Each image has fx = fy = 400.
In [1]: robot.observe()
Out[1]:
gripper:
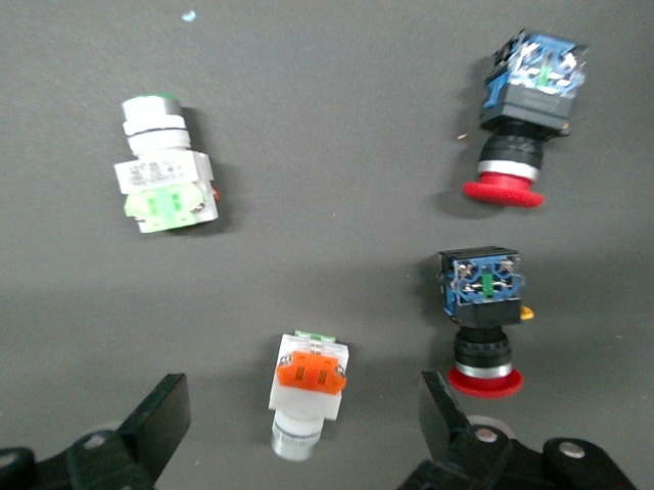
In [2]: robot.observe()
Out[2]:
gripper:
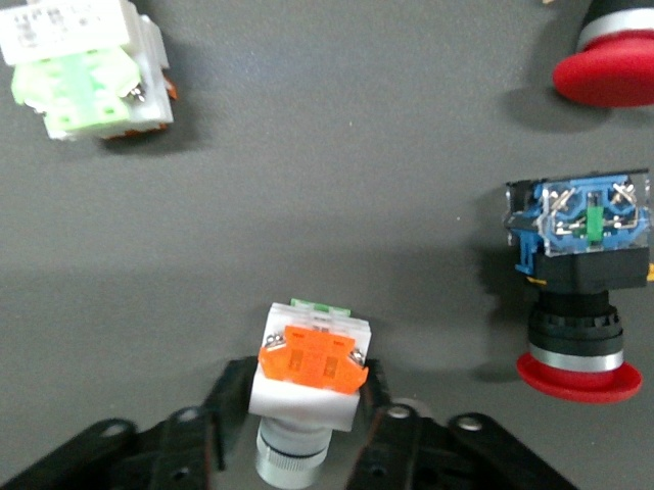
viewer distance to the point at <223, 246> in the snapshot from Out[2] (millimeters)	153
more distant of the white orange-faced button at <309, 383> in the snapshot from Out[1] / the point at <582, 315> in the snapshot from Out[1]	point at <582, 315> in the snapshot from Out[1]
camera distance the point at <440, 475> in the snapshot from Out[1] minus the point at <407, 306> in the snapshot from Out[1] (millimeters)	-145
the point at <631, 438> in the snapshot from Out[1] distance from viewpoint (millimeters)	249
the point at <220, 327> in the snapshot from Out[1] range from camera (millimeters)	227
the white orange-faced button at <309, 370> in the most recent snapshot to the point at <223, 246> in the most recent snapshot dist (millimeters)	58
